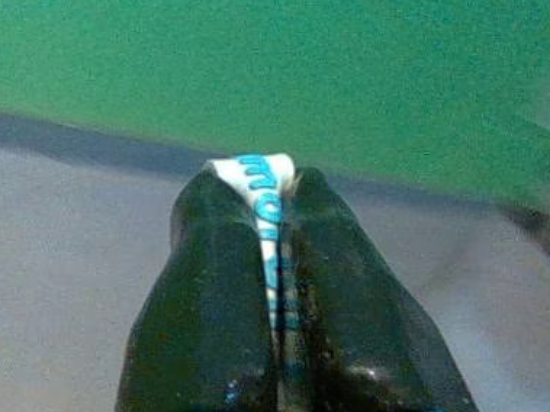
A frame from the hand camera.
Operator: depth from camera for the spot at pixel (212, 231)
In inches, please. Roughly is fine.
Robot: approx. 3 inches
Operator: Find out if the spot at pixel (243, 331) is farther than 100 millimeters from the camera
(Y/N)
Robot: N
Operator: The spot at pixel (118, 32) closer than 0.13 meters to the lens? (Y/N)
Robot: N
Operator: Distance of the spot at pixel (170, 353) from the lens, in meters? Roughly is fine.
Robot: approx. 0.06 meters
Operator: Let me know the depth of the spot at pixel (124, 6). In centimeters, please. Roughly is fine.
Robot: approx. 27 centimeters
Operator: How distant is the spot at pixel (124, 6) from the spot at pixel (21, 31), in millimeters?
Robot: approx. 55 millimeters
